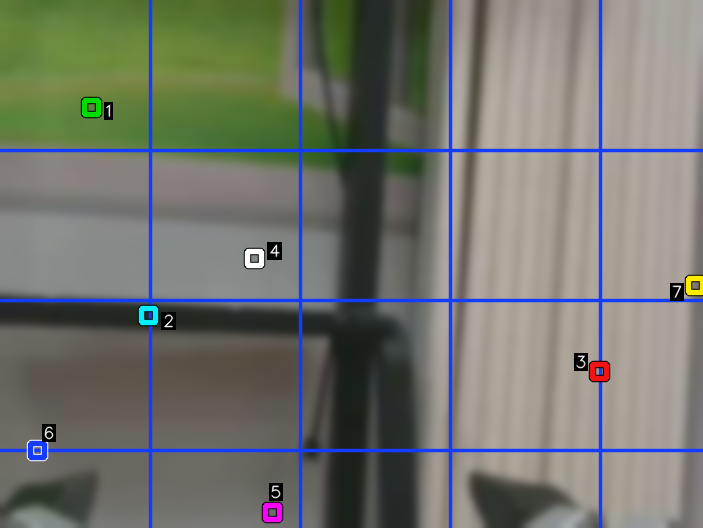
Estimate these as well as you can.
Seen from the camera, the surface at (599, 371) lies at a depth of 1059 mm.
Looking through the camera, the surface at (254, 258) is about 1066 mm away.
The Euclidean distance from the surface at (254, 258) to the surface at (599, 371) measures 472 mm.
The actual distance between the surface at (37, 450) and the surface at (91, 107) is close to 451 mm.
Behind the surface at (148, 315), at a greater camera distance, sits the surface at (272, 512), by 340 mm.
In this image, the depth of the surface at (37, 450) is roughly 972 mm.
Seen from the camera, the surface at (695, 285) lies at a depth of 1145 mm.
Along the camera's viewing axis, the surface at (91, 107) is 993 mm out.
